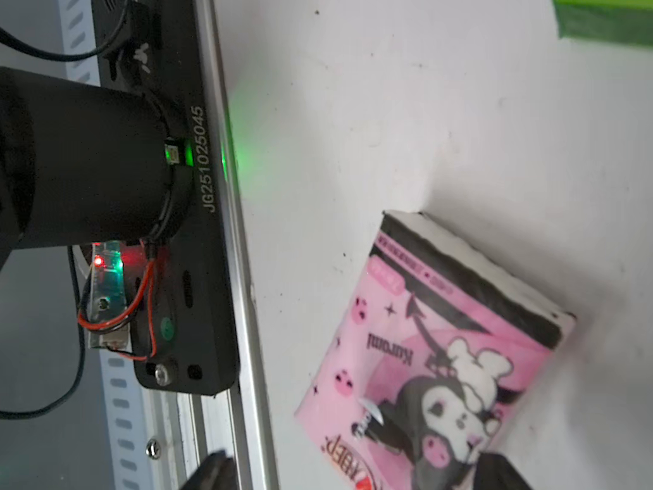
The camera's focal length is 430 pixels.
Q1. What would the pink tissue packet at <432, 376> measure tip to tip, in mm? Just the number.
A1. 72

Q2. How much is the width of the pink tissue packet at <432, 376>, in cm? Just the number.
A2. 4.9

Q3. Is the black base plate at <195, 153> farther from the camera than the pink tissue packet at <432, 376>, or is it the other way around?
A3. black base plate

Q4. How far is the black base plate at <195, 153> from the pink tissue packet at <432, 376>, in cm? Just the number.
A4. 13.2

